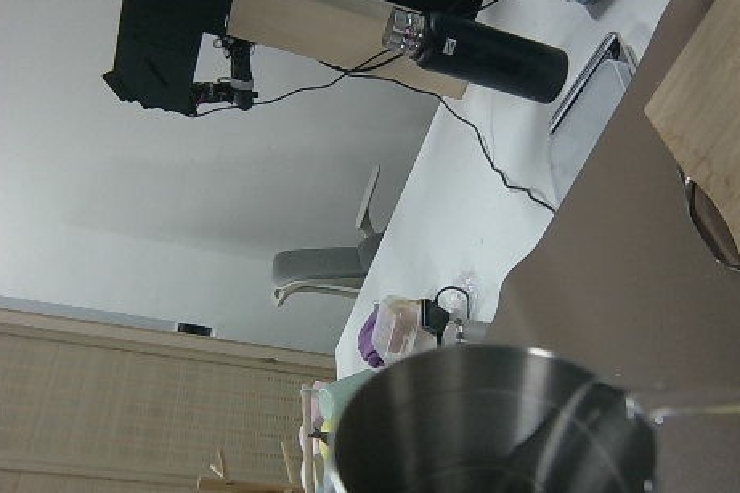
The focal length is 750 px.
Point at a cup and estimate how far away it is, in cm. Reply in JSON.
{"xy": [491, 477], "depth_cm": 23.0}
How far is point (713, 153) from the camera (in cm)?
46.6
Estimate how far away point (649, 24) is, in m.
0.78
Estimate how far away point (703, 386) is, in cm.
45.9
